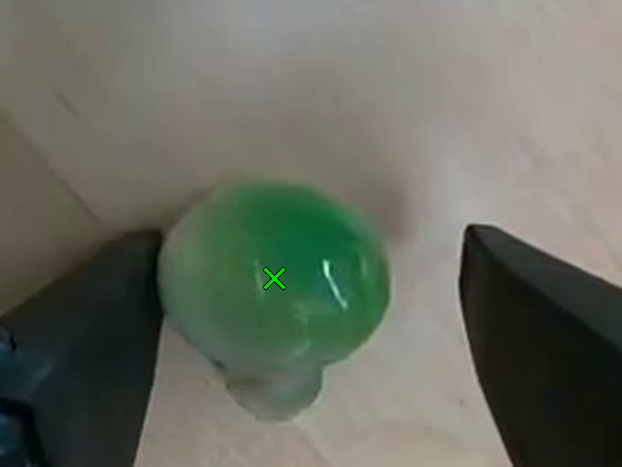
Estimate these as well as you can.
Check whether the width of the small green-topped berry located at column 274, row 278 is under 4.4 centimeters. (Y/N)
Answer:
Y
